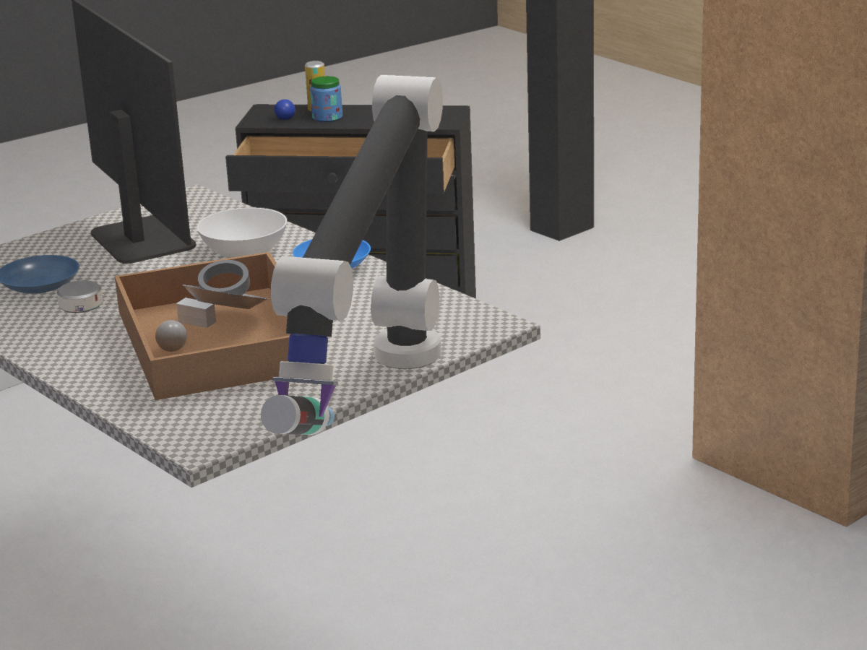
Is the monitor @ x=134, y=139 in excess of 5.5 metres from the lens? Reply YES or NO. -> NO
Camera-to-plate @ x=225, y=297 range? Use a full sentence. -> From where the picture was taken, the plate @ x=225, y=297 is about 3.18 metres away.
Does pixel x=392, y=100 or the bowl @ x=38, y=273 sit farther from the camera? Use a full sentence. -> Of pixel x=392, y=100 and the bowl @ x=38, y=273, the more remote from the camera is the bowl @ x=38, y=273.
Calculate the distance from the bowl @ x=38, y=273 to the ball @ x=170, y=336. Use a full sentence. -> The ball @ x=170, y=336 lies at a distance from the bowl @ x=38, y=273 of about 0.52 metres.
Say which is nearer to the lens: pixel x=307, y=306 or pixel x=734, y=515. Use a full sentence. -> Weighing pixel x=307, y=306 against pixel x=734, y=515 for camera distance, the nearer is pixel x=307, y=306.
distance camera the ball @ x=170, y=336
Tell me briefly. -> The ball @ x=170, y=336 sits 3.13 metres from the camera.
